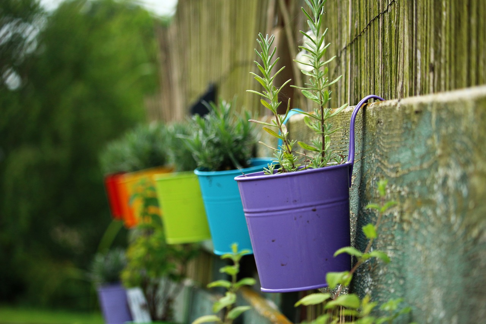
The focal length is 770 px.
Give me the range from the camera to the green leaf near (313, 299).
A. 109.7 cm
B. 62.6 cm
B

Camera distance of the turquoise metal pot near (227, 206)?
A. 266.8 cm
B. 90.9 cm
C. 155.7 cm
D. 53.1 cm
B

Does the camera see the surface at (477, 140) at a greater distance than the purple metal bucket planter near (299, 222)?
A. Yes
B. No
B

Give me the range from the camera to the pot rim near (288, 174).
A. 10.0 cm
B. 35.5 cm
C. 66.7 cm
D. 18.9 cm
C

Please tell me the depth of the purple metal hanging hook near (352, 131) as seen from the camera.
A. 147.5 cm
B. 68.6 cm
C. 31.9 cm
B

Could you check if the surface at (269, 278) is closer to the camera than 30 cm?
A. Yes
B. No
B

